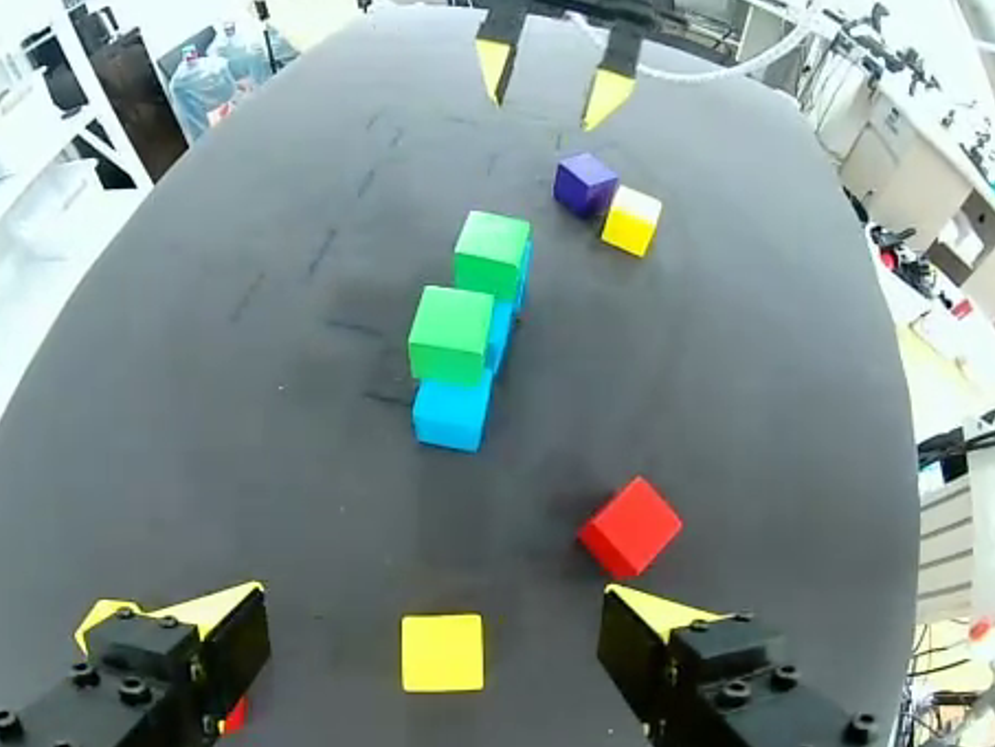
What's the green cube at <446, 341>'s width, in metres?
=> 0.029 m
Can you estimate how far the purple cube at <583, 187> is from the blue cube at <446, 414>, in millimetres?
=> 187 mm
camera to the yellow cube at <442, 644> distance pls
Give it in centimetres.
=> 16.2 cm
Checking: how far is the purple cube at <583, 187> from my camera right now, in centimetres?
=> 26.2 cm
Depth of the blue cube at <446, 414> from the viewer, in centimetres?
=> 19.7 cm
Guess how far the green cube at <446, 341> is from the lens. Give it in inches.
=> 7.0 in
